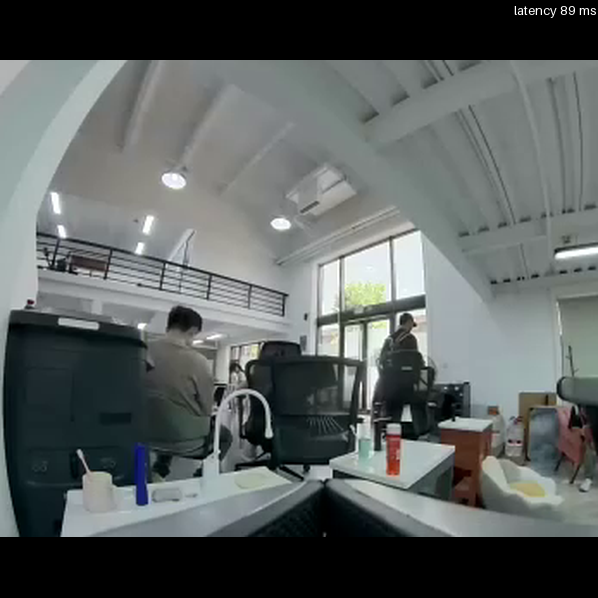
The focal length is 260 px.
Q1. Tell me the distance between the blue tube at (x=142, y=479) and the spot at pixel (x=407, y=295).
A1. 5.76 m.

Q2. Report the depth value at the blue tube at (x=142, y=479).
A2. 0.55 m.

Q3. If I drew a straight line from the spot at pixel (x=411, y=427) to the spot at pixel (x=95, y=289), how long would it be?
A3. 6.16 m.

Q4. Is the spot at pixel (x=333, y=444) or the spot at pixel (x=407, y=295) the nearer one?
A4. The spot at pixel (x=333, y=444).

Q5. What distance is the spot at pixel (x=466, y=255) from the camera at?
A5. 2.95 m.

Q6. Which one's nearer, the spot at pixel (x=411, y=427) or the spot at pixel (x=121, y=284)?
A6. The spot at pixel (x=411, y=427).

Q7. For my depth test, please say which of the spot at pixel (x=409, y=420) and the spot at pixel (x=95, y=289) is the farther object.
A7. The spot at pixel (x=95, y=289).

